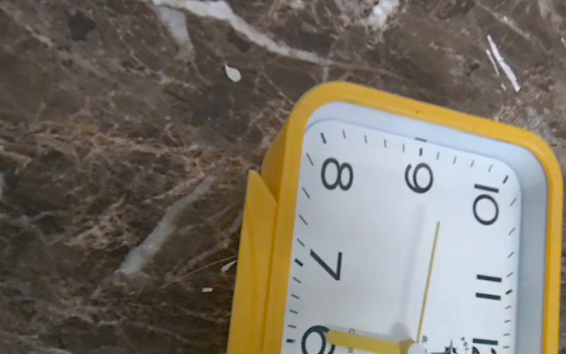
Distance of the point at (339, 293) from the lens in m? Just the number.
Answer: 0.140
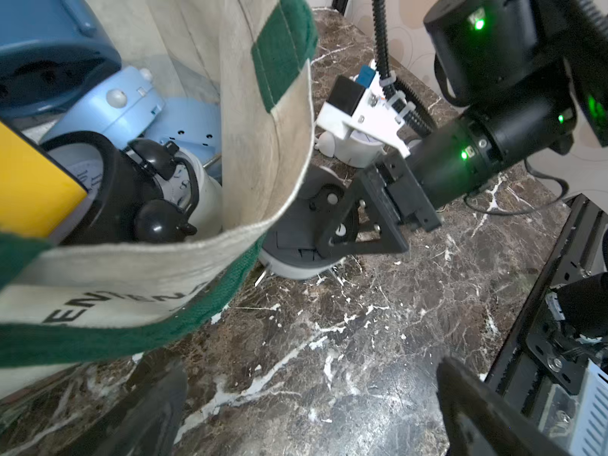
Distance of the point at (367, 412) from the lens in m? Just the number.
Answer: 0.232
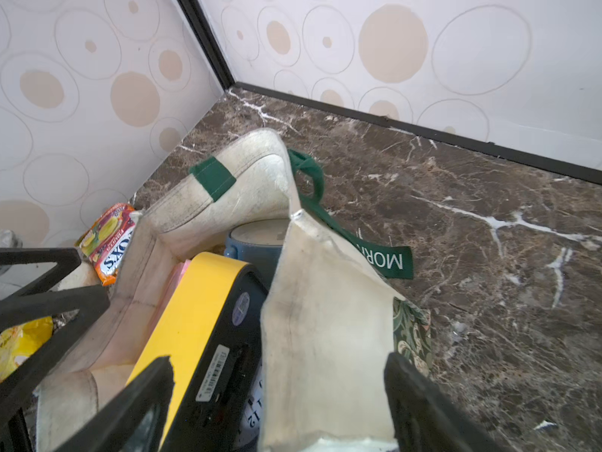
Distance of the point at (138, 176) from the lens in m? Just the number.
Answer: 0.592
